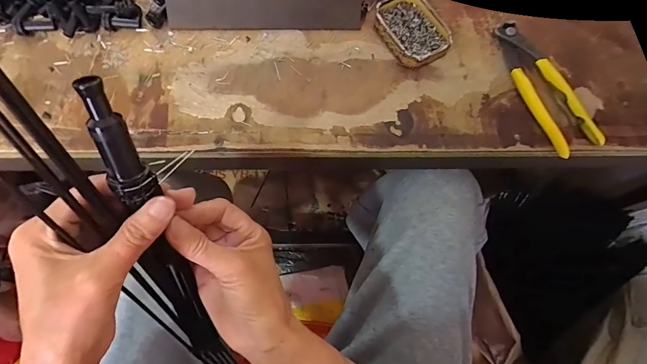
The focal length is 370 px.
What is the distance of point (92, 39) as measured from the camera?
41.3cm

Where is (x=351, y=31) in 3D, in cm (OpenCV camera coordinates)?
(3.2, -17.4, 42.6)

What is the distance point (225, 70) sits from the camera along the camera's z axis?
0.405m

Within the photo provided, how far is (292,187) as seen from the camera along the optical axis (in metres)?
1.094

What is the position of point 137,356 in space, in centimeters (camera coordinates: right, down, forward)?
(-19.1, 17.8, 37.7)

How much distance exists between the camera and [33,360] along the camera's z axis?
0.691 feet

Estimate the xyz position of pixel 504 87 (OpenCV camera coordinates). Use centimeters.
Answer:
(19.6, -10.2, 39.7)

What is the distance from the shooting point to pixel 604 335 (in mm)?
571

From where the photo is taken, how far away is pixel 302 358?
0.914 ft

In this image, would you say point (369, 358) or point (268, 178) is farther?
point (268, 178)

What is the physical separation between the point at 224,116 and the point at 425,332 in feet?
1.013

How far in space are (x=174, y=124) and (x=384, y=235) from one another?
0.857ft

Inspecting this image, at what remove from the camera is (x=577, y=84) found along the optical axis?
1.316 ft

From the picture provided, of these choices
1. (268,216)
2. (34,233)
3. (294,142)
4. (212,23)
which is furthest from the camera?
(268,216)

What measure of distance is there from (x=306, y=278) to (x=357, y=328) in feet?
1.997

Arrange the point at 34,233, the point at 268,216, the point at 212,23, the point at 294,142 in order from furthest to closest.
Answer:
the point at 268,216, the point at 212,23, the point at 294,142, the point at 34,233

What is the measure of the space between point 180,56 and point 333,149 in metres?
0.201

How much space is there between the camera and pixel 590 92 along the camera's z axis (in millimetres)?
394

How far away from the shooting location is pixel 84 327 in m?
0.211

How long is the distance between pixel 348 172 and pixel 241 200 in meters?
0.322

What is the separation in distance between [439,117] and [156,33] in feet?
1.074

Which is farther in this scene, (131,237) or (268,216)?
(268,216)
